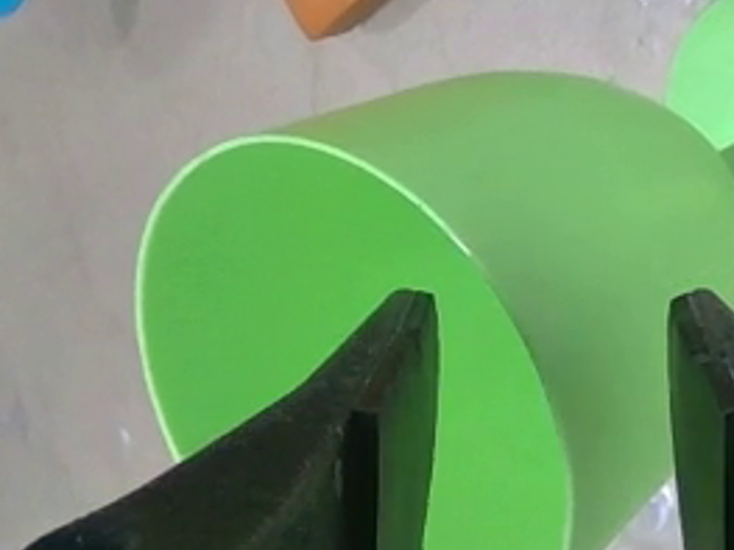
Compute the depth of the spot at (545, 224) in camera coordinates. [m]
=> Maybe 0.155 metres.
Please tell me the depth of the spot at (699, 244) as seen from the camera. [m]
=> Depth: 0.174 metres.
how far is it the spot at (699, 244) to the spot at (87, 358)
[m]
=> 0.412 metres or so.
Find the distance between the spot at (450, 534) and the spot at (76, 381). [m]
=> Approximately 0.395 metres.
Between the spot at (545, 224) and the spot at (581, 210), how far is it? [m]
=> Around 0.008 metres, point to point.
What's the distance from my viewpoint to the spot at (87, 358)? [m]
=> About 0.549 metres.
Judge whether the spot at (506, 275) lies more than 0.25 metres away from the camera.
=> nope
